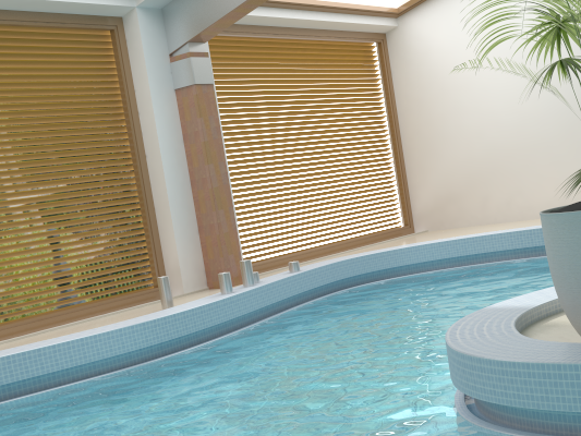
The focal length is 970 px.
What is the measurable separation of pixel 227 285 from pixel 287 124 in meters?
4.41

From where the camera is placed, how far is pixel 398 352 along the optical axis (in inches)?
255

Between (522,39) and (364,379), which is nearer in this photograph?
(364,379)

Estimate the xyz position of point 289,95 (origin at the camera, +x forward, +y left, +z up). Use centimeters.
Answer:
(1288, 2, 161)

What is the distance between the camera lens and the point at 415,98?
1439 centimetres

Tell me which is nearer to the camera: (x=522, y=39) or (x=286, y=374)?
(x=286, y=374)

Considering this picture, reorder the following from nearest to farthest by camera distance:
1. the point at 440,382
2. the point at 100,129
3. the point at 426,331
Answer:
the point at 440,382 → the point at 426,331 → the point at 100,129

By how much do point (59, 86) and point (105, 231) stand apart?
155 cm

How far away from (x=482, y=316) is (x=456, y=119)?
9.04 m

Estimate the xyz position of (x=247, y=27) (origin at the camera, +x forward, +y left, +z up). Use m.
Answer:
(11.99, 0.52, 2.32)

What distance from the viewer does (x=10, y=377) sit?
22.8ft

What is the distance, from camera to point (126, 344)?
24.8ft

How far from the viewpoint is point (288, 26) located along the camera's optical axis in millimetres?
12630

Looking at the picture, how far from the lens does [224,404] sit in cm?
567

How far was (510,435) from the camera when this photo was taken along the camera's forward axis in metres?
4.13

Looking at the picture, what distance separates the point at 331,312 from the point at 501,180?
218 inches

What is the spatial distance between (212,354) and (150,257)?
290 centimetres

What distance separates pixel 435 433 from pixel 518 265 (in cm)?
642

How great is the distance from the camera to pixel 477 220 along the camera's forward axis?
552 inches

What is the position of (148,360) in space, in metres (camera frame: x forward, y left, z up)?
(7.83, 1.16, -1.16)

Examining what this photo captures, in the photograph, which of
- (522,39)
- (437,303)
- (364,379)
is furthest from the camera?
(522,39)

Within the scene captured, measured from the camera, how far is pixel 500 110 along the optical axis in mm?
13616

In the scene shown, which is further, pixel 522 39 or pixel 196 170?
pixel 522 39
